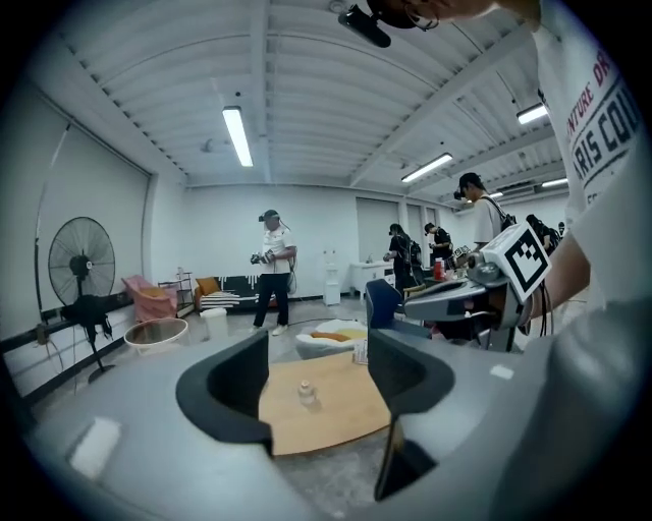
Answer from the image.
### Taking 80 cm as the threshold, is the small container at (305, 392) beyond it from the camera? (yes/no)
no

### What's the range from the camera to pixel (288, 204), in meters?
I'd estimate 3.495 m.

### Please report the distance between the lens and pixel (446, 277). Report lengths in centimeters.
About 141.8 cm from the camera.

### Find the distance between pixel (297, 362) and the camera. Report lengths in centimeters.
Close to 77.7 cm.

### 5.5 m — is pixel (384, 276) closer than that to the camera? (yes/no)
yes

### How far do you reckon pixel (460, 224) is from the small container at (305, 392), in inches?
My estimate is 304.5 in.

